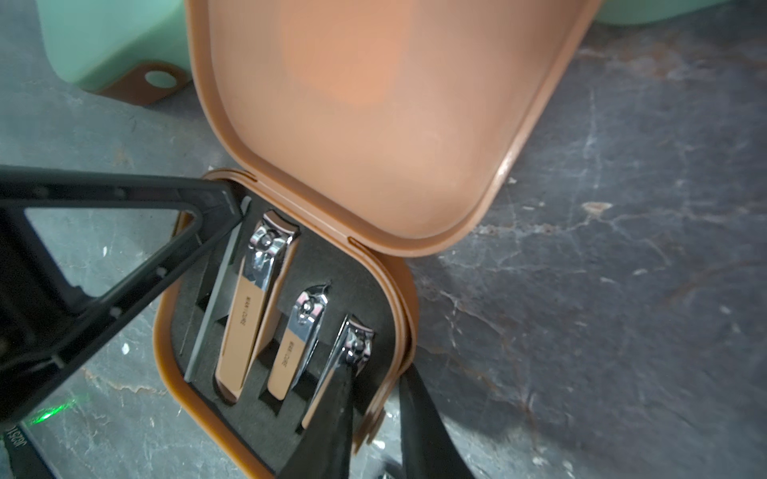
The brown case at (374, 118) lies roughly 0.084 m from the fingertips.
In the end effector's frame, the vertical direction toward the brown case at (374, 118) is up.
